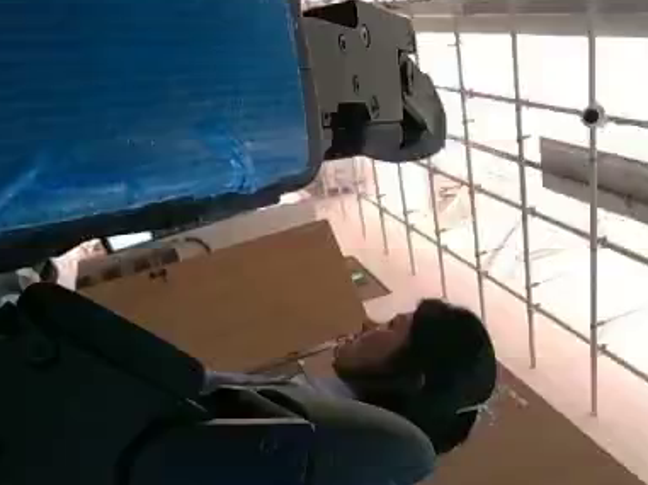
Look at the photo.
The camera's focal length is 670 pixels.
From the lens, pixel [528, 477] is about 89.4in away.
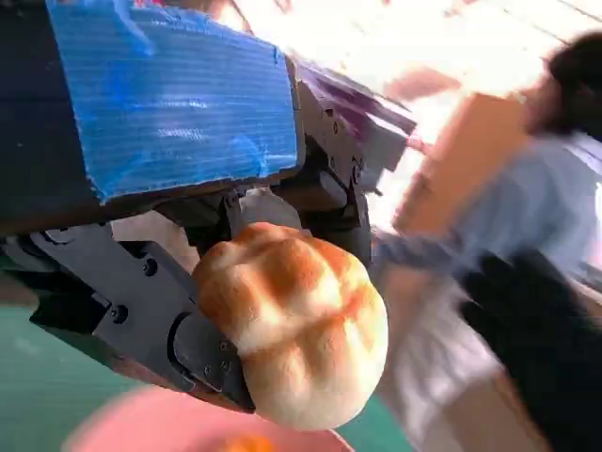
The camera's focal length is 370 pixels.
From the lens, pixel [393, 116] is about 49.1in away.
